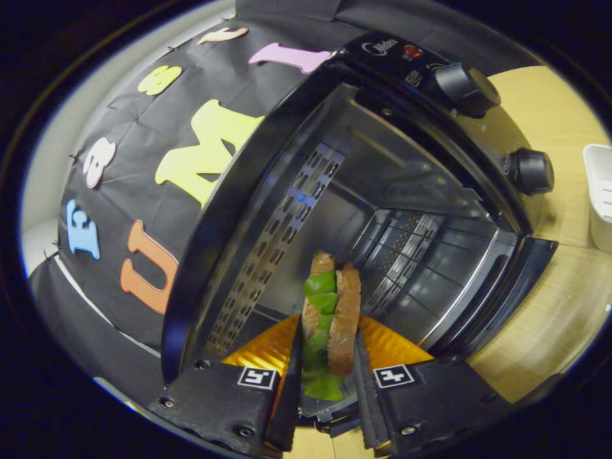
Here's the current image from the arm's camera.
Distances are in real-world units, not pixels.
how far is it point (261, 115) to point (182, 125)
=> 27.0 centimeters.
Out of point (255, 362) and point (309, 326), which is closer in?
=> Point (255, 362).
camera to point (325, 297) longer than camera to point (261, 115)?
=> No.
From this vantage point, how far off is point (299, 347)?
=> 9.3 centimeters.
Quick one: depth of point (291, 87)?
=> 47.7 centimeters.
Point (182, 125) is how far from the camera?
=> 49.0 centimeters.
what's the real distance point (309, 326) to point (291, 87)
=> 66.4 centimeters.
